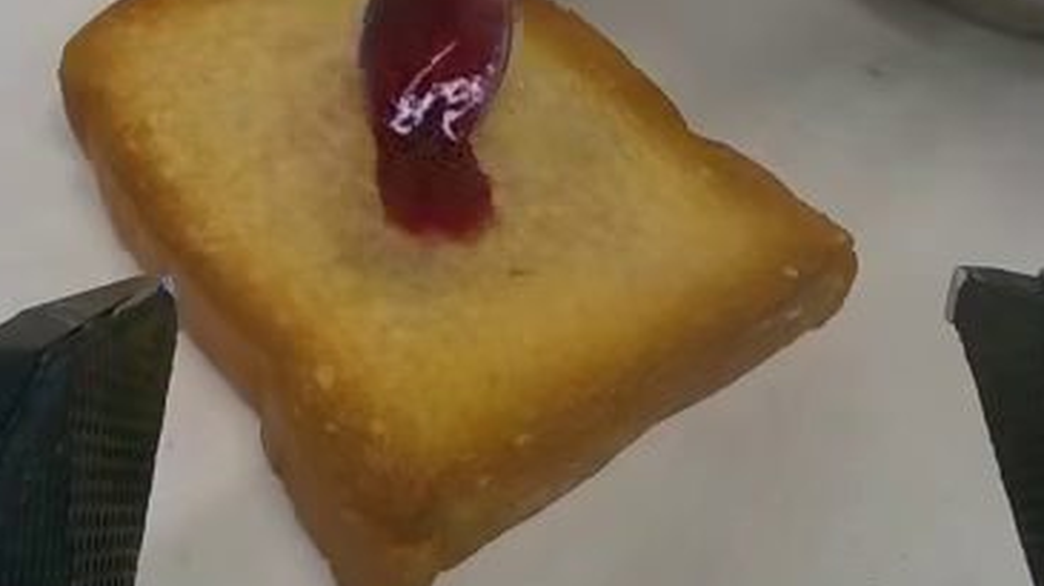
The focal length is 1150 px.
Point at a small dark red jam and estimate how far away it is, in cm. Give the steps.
Position in the image: (436, 21)
Endpoints: (364, 70), (495, 82)
Size in pixels = √((495 − 364)² + (82 − 70)²) = 132 px
Physical size ≈ 2.3 cm
Distance from the camera = focal length × physical size / size in pixels = 1150 × 2.3 / 132 = 20.0 cm
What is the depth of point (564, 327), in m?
0.184
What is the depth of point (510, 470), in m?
0.169
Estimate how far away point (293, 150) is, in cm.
20.5
